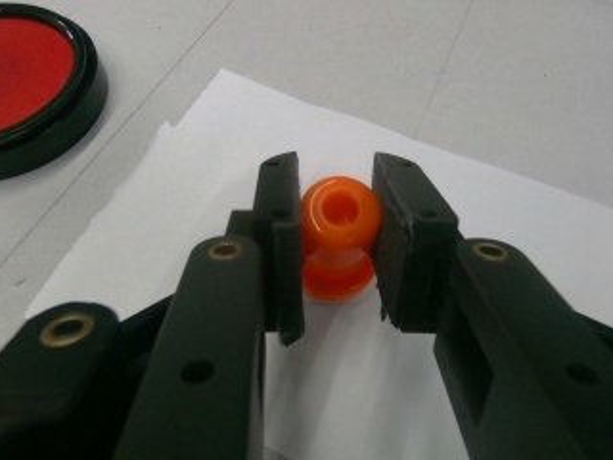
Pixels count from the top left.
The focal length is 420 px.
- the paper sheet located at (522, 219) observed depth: 12.8 cm
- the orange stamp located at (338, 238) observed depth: 9.6 cm
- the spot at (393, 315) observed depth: 8.7 cm
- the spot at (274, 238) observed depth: 7.8 cm
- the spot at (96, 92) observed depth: 13.8 cm
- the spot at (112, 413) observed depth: 5.6 cm
